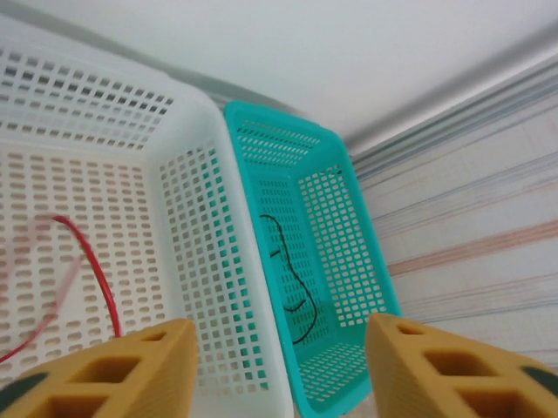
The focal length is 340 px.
what depth is the white basket at 205,288 at
About 0.340 m from the camera.
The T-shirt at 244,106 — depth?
I can't tell, because I don't see any T-shirt.
